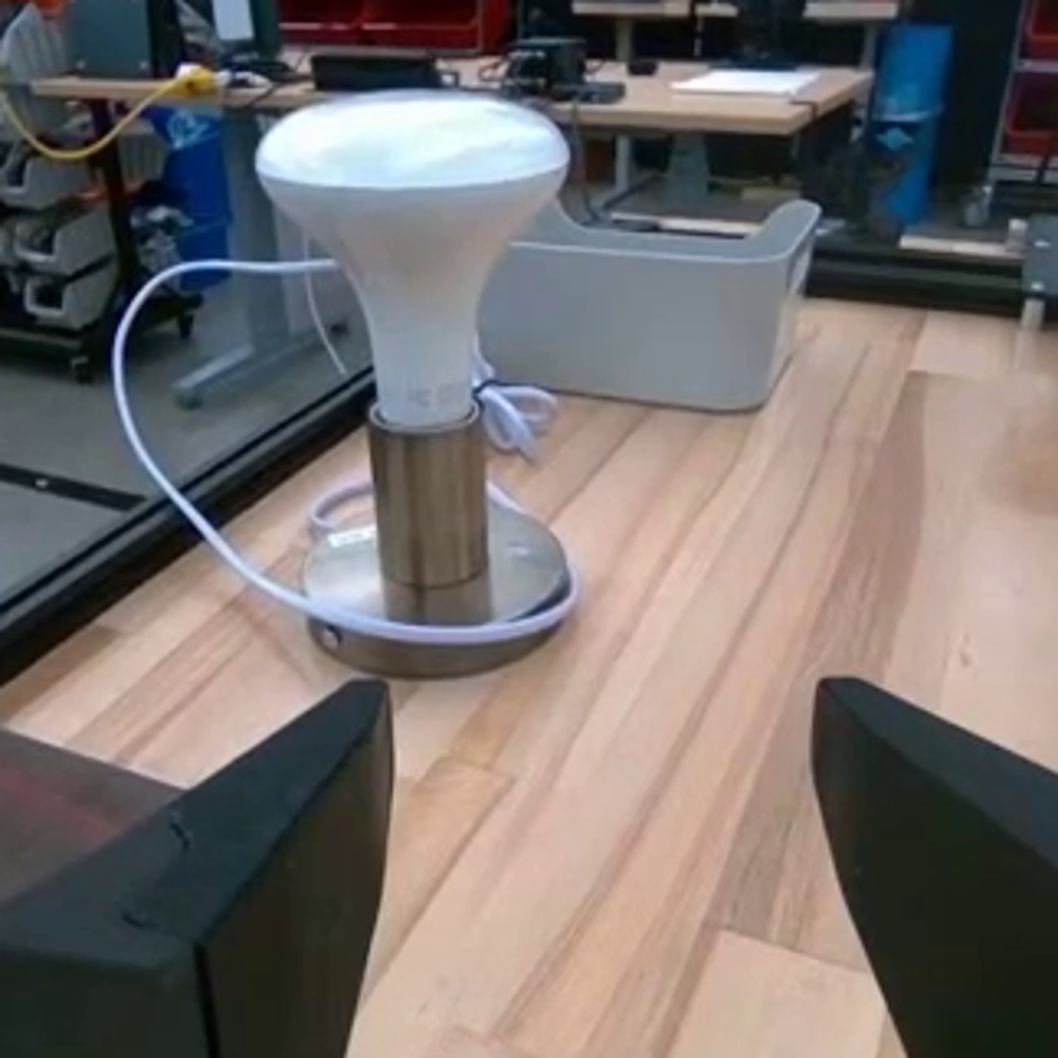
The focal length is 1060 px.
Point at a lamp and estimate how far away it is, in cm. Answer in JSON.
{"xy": [411, 178], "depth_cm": 29.2}
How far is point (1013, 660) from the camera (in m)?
0.367
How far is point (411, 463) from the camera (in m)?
0.359
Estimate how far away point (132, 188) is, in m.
3.095
